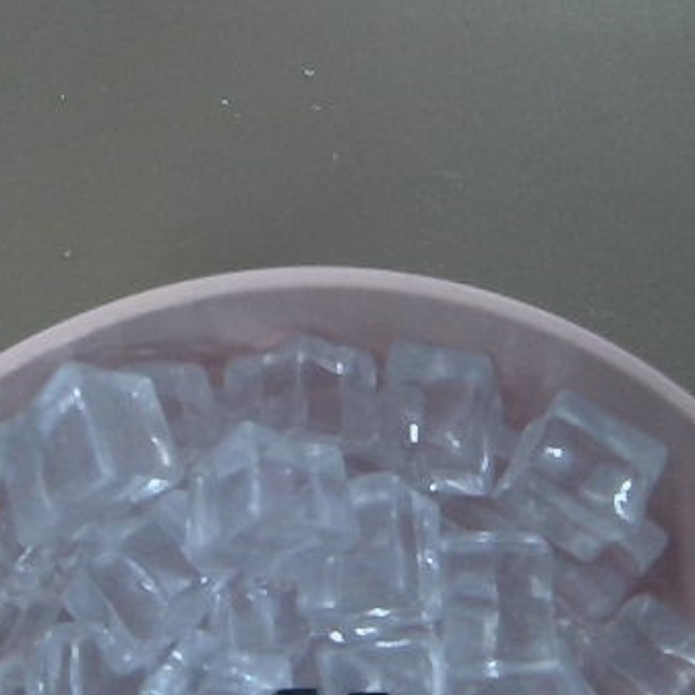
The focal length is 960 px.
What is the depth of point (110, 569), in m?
0.175
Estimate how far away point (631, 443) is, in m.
0.171
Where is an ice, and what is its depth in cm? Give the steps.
Location: (269, 495)
Opposite edges: (190, 492), (352, 508)
Size in pixels = sqrt((352 - 190)**2 + (508 - 492)**2) = 163 px
Real size ~ 3.0 cm
Distance = focal length * real size / size in pixels = 960 * 3.0 / 163 = 17.7 cm
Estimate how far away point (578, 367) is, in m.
0.165
